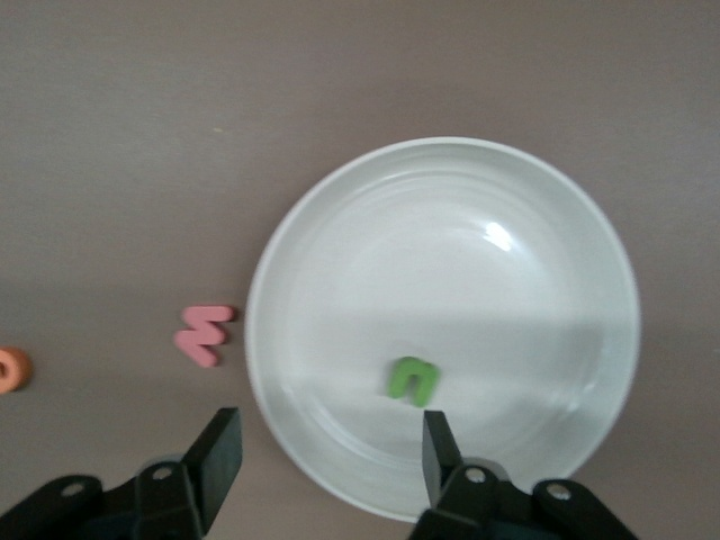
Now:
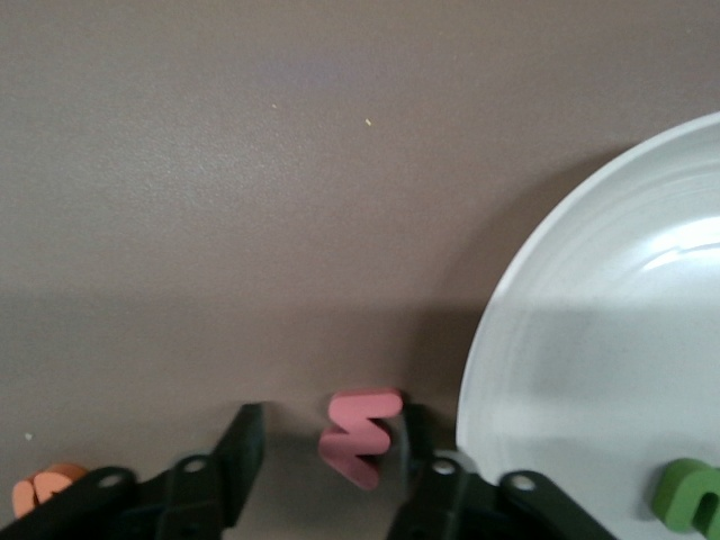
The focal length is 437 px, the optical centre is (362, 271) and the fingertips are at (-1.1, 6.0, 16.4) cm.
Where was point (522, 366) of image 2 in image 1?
[299, 295]
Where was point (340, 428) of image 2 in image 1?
[188, 326]
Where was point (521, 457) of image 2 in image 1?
[302, 352]
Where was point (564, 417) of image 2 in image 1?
[330, 328]
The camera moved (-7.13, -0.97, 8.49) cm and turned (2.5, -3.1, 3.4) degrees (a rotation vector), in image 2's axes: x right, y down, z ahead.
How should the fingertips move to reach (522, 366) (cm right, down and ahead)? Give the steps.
In image 1: (299, 295)
Lens distortion: small
With the camera's turn undone = (299, 295) rotated by (-2.5, 3.1, -3.4) degrees = (325, 317)
Disparity in x = 325 - 522 = -197 px
Pixels from centre = 325 - 362 = -37 px
Depth = (focal length * move right - pixels from centre * move ahead) / disparity = (437 * (-7.13) - (-37) * 8.49) / (-197) = (-3115.81 - (-314.13)) / (-197) = -2801.68 / (-197) = 14.2 cm
Right of the camera = (x - centre x) * depth / focal length = (522 - 362) * 14.2 / 437 = 5.2 cm
Down from the camera = (y - centre y) * depth / focal length = (366 - 271) * 14.2 / 437 = 3.1 cm
Offset = (right, down, depth) - fingertips = (5.2, 3.1, 14.2) - (-1.1, 6.0, 16.4) = (6.3, -2.9, -2.2) cm
Between the fingers? no
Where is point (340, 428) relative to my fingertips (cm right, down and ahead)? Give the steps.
In image 1: (188, 326)
Lens distortion: small
With the camera's turn undone = (188, 326) rotated by (-2.5, 3.1, -3.4) degrees = (218, 354)
Disparity in x = 218 - 340 = -122 px
Pixels from centre = 218 - 362 = -144 px
Depth = (focal length * move right - pixels from centre * move ahead) / disparity = (437 * (-7.13) - (-144) * 8.49) / (-122) = (-3115.81 - (-1222.56)) / (-122) = -1893.25 / (-122) = 15.5 cm
Right of the camera = (x - centre x) * depth / focal length = (340 - 362) * 15.5 / 437 = -0.8 cm
Down from the camera = (y - centre y) * depth / focal length = (428 - 271) * 15.5 / 437 = 5.6 cm
Offset = (right, down, depth) - fingertips = (-0.8, 5.6, 15.5) - (-1.1, 6.0, 16.4) = (0.3, -0.4, -0.9) cm
Between the fingers? yes
